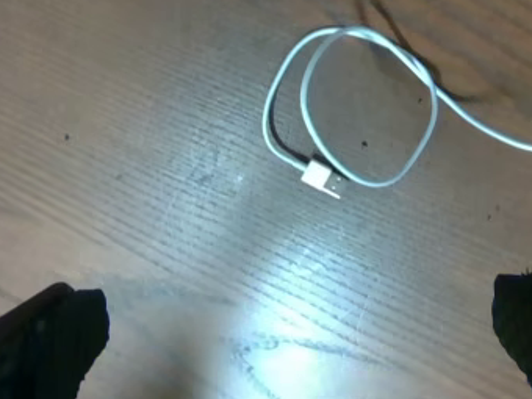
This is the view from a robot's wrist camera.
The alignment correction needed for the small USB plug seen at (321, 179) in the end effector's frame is 1.5cm to the right and 8.3cm down.
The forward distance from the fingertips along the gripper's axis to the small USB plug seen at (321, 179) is 17.8cm.
